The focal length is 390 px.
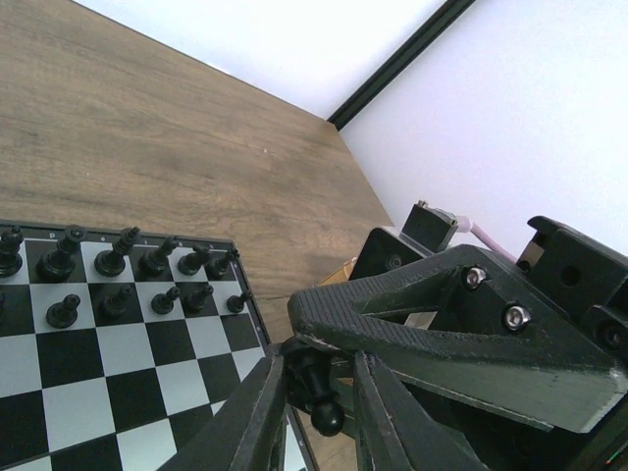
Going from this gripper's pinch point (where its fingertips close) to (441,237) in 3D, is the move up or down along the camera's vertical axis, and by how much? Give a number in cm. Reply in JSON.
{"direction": "up", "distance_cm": 3.5}

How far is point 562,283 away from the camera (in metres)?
0.122

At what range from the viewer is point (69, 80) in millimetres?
369

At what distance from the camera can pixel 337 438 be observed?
0.347m

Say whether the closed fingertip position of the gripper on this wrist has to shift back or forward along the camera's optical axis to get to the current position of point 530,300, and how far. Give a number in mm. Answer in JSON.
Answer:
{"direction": "forward", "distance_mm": 18}

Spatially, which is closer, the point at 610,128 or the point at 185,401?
the point at 185,401

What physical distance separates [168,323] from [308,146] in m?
0.484

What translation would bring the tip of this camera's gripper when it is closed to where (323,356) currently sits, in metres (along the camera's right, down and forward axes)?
(0.001, -0.005, 0.003)

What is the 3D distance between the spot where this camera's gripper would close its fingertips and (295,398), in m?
0.010

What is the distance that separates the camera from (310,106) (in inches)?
33.45

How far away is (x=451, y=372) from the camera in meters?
0.093

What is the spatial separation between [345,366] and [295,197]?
18.16 inches

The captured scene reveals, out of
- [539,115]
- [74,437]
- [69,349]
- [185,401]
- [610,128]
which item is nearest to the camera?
[74,437]

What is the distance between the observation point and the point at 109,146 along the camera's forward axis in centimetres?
35.6

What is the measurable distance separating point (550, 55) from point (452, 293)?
28.58 inches

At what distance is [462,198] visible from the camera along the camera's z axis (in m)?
0.743

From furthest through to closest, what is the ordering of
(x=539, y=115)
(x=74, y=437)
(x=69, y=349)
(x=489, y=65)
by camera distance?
(x=489, y=65)
(x=539, y=115)
(x=69, y=349)
(x=74, y=437)

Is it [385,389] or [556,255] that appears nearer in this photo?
[385,389]

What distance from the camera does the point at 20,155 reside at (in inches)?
11.32

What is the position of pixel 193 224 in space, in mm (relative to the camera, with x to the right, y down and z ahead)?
(-121, -14, 376)

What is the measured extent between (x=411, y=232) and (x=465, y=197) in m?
0.601

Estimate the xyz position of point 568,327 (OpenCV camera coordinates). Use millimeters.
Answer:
(68, 24, 103)

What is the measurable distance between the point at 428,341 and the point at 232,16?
0.636 meters

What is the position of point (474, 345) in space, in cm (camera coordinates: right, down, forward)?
(3.9, 2.7, 9.5)

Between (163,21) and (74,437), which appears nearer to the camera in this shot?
(74,437)

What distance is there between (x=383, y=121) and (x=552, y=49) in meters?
0.336

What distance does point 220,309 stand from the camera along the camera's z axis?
31.6 centimetres
